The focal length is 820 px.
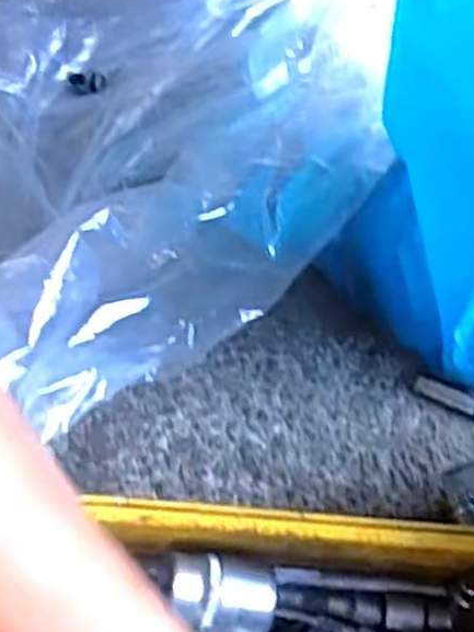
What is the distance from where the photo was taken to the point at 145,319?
508 mm

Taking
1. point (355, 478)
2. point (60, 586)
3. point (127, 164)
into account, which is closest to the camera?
point (60, 586)

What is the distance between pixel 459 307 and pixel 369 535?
0.466ft

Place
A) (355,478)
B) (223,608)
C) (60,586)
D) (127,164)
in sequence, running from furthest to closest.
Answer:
(127,164)
(355,478)
(223,608)
(60,586)

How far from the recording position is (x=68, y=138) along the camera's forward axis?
2.072 ft

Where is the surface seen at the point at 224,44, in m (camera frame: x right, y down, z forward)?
(-0.008, -0.216, 0.669)

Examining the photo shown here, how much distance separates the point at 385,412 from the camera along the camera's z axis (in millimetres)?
543

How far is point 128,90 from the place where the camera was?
2.164 ft

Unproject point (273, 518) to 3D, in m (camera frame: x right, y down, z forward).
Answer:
(0.019, 0.106, 0.426)

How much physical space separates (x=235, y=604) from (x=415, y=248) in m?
0.251

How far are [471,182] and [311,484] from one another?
0.212 m

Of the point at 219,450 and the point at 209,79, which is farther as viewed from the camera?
the point at 209,79

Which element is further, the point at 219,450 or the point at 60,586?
the point at 219,450

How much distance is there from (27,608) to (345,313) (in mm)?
344

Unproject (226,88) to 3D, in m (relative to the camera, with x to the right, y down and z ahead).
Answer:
(-0.007, -0.178, 0.657)

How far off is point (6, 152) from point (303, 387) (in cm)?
28.7

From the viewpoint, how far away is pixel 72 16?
27.55 inches

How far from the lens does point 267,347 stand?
56.5cm

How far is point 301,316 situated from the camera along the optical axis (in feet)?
1.891

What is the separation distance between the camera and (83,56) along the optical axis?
0.689 m

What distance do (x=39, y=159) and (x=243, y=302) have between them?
8.26 inches

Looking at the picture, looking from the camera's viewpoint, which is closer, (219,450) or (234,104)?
(219,450)

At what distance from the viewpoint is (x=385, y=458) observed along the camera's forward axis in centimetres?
52.7
